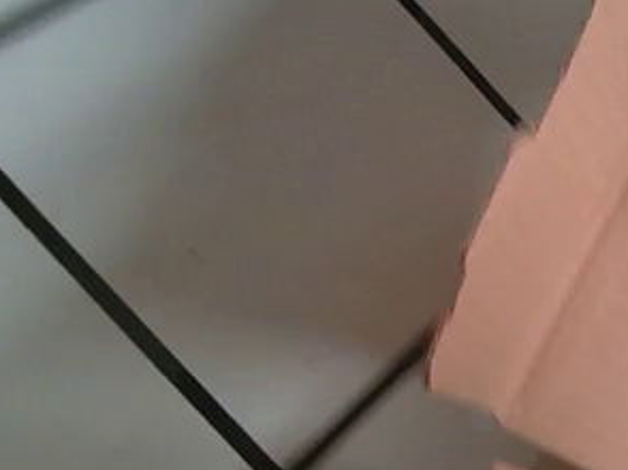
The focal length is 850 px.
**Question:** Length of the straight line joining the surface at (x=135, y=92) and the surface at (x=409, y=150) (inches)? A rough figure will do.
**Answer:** About 2 in.

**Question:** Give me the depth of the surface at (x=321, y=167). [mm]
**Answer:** Its depth is about 183 mm.

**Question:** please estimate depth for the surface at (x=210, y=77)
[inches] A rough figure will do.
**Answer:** It's about 7 in away.

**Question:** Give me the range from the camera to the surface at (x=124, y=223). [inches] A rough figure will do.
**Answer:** 7 in from the camera.

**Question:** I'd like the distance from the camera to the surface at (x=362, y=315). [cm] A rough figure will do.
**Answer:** It's 17 cm away.

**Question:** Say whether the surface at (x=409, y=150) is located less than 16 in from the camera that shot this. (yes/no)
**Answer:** yes

